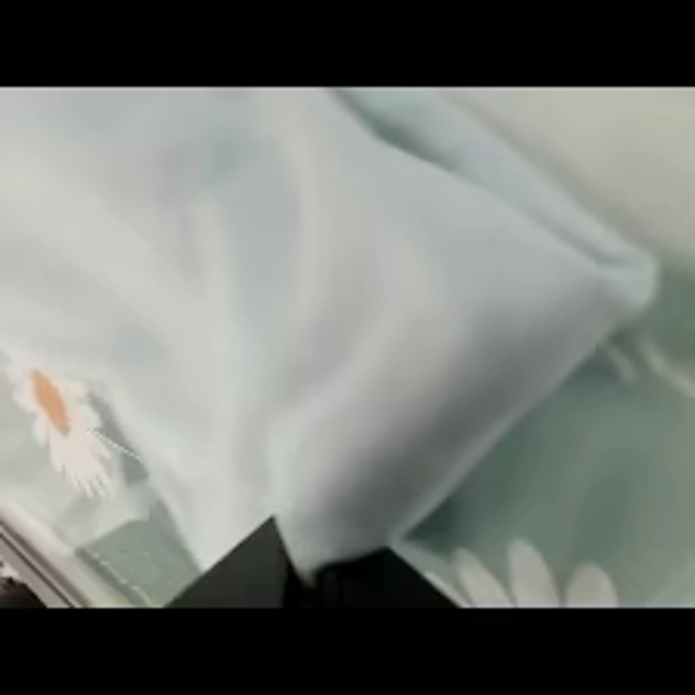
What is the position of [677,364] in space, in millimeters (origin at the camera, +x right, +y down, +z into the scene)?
(78, -4, 148)

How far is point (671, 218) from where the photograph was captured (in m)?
0.14

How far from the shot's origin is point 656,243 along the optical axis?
141 millimetres

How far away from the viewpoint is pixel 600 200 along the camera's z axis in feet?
0.47

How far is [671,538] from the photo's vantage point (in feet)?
0.55

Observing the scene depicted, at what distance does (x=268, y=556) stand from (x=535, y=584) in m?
0.09

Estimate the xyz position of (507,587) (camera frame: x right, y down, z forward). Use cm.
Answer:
(6.2, 6.1, 21.4)

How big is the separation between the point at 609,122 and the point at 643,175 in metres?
0.01

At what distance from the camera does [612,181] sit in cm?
14.2

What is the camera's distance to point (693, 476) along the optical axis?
0.511 ft

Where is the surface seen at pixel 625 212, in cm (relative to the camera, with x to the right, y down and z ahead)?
(6.4, -3.5, 14.2)

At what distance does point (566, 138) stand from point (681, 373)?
0.05m

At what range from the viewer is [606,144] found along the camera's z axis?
0.14 m

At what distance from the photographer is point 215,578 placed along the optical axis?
0.14 meters

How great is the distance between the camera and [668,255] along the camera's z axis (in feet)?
0.46
